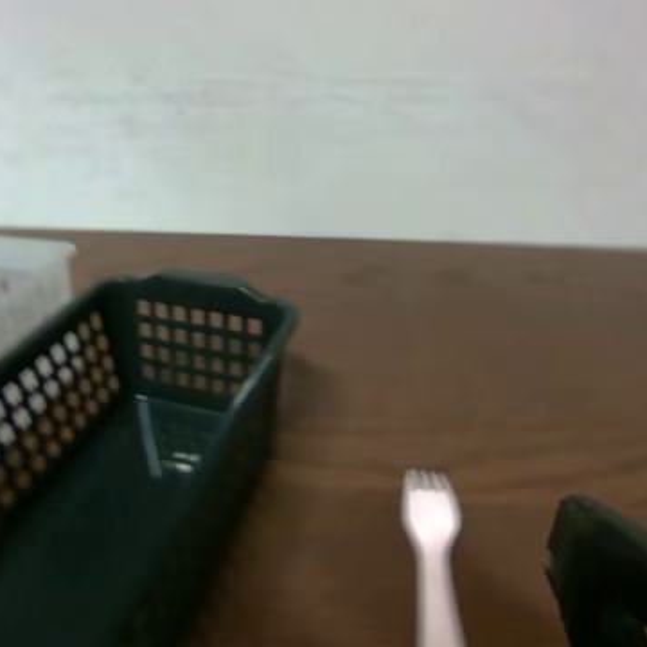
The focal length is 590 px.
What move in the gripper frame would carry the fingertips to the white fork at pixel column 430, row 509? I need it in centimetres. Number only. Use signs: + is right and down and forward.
[8.1, 14.2, 16.1]

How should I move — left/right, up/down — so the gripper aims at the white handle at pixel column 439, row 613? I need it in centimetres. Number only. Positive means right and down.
[7.3, 15.2]

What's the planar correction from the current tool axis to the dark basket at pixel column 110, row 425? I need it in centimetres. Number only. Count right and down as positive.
[-10.1, 13.7]

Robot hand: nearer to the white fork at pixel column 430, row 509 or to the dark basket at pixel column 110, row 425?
white fork

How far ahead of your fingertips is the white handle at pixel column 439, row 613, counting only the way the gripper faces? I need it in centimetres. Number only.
10.8

